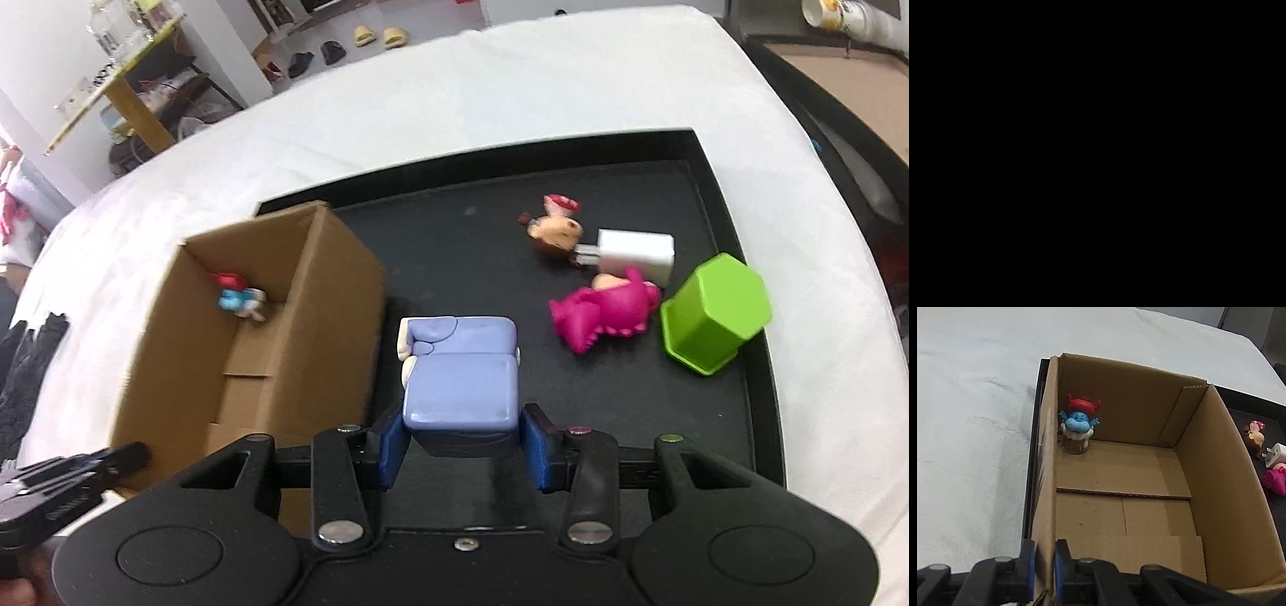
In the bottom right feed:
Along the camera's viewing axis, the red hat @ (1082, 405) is 11 inches out.
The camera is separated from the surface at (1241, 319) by 59 inches.
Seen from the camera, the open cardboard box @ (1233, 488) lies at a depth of 9 inches.
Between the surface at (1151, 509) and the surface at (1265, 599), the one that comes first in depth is the surface at (1265, 599).
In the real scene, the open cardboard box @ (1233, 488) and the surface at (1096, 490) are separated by 5 inches, point to point.
